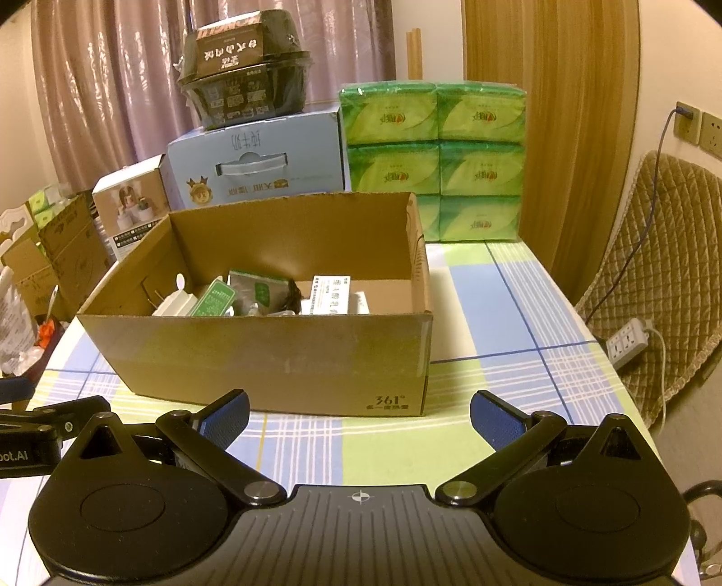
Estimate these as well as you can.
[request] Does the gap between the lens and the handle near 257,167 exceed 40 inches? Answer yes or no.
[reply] No
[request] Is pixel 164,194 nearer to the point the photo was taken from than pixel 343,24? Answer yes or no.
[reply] Yes
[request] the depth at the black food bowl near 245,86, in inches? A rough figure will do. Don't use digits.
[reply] Fifteen inches
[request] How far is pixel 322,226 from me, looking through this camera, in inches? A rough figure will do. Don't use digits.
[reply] Sixteen inches
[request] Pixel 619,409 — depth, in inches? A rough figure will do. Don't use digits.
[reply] Ten inches
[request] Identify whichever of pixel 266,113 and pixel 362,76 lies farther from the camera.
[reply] Pixel 362,76
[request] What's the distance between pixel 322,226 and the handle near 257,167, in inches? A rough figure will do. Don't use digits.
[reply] Six inches
